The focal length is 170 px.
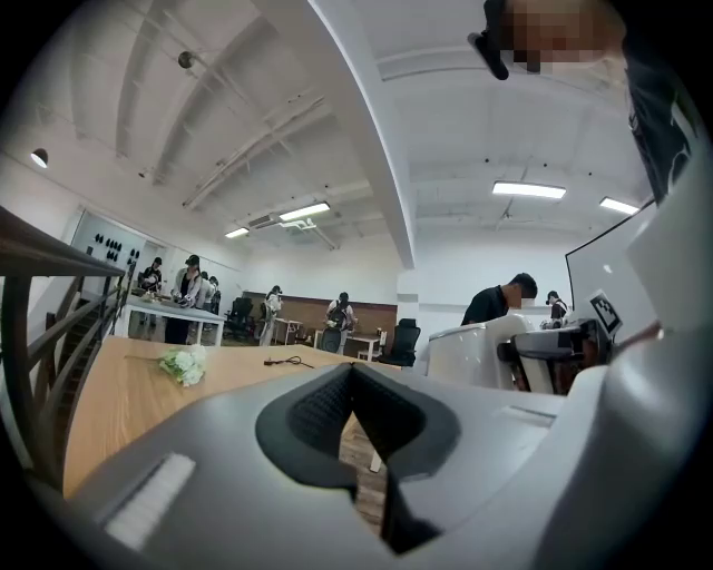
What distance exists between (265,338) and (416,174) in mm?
4639

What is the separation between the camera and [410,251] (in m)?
2.587

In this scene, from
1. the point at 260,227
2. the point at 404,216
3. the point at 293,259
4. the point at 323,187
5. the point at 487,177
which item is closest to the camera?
the point at 404,216

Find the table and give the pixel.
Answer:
(135, 391)

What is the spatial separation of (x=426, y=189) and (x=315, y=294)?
359.3 centimetres

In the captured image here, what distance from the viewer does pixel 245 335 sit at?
4258 mm

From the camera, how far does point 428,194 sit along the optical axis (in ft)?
9.455

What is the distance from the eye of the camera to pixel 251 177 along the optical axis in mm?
2929

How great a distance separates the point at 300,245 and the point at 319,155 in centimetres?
309.8

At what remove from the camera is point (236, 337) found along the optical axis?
3.921m

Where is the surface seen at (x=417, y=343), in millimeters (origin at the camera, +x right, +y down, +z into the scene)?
(1311, 1278, 3299)

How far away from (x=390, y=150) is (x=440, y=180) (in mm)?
1770

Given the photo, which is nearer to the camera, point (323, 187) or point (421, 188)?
point (421, 188)

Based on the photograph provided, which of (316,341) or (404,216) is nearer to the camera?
(404,216)

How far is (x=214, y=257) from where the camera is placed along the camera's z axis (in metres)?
4.761

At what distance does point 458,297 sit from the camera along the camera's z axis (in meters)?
3.187

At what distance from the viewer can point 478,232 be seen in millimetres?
3240

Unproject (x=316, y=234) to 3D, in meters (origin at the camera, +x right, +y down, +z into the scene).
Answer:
(-0.904, -1.164, 3.890)
